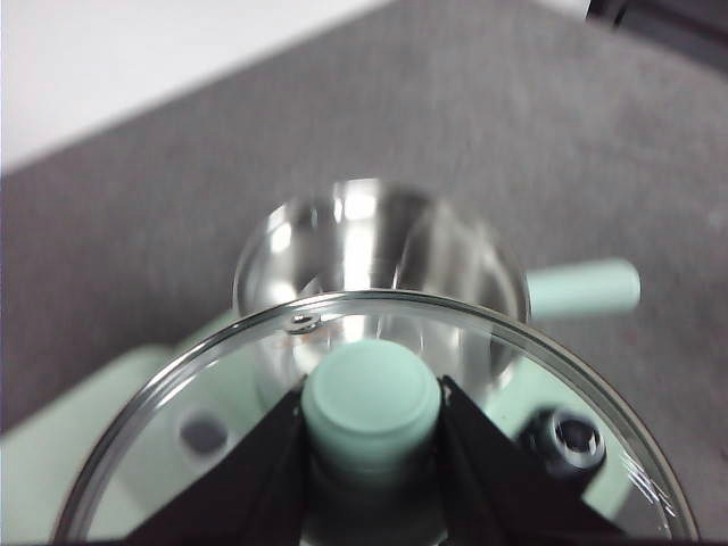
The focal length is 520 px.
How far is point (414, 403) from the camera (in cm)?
9.9
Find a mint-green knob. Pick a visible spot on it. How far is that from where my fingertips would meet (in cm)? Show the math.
Where the fingertips would meet: pixel (372, 377), depth ≈ 13.3 cm
Mint-green knob: pixel (370, 395), depth ≈ 10.1 cm
Forward = object depth − fingertip depth = 10.1 − 13.3 = -3.2 cm
Right of the fingertips ≈ 0.0 cm
Down from the fingertips ≈ -0.3 cm
Distance = √(forward² + right² + down²) = √((-3.2)² + 0.0² + (-0.3)²) = 3.2 cm
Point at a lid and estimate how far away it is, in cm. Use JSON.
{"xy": [206, 400], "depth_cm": 16.3}
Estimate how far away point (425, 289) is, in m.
0.334
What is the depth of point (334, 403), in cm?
9.9
